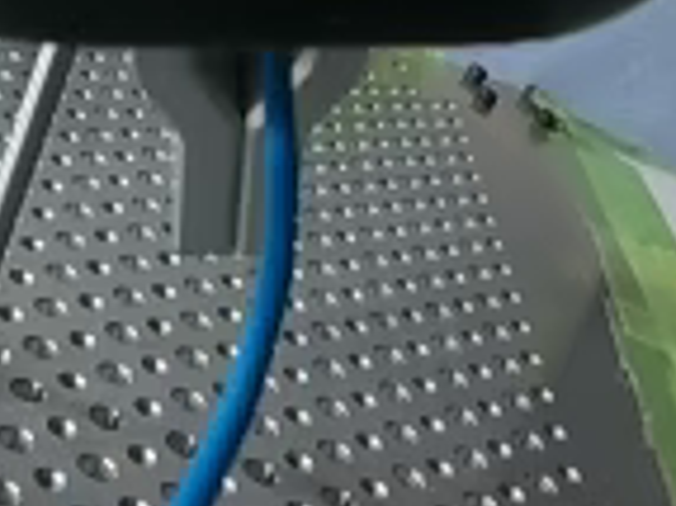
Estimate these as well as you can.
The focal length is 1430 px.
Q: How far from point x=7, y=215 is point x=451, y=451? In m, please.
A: 0.147m.
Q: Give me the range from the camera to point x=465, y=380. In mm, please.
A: 438mm.
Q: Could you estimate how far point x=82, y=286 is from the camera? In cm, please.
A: 39.0cm.
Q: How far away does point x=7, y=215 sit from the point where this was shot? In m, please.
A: 0.314m.
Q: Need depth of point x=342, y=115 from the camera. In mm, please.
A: 594mm.
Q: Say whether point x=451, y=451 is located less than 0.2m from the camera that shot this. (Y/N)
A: N.
